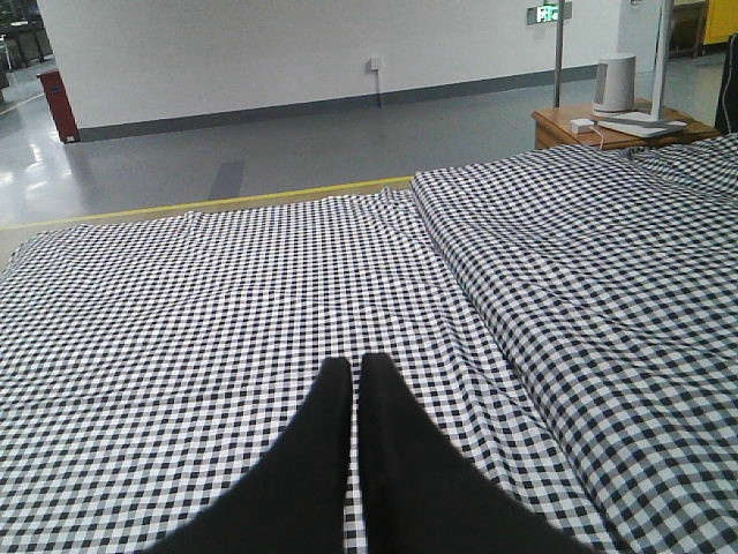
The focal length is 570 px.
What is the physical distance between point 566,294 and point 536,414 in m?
0.20

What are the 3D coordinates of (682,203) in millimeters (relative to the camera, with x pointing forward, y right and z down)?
(1033, 585, -86)

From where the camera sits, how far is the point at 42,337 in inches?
41.05

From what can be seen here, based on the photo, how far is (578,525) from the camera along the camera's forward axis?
0.58m

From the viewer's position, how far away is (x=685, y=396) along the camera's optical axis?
61.2cm

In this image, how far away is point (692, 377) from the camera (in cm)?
63.7

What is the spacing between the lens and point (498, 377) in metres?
0.79

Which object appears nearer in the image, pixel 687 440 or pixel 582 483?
pixel 687 440

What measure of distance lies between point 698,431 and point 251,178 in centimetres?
306.3

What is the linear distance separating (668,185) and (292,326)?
0.78m

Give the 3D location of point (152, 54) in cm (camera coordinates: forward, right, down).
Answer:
(447.2, -156.3, -152.7)

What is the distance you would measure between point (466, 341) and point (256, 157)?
3.12 m

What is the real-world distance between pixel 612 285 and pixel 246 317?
0.60 m

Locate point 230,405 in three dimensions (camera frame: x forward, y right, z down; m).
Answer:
(0.812, -0.176, 0.217)

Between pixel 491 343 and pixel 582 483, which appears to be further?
pixel 491 343

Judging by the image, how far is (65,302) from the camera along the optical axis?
1.15 m

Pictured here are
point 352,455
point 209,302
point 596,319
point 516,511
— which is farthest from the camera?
point 209,302

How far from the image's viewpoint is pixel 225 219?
1.47 meters

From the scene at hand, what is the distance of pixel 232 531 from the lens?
6.1 cm

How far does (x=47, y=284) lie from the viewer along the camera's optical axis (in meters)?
1.24

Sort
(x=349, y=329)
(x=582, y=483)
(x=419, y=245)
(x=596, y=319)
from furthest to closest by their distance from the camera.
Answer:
1. (x=419, y=245)
2. (x=349, y=329)
3. (x=596, y=319)
4. (x=582, y=483)

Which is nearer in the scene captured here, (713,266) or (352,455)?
(352,455)

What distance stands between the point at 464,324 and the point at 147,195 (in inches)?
111.37
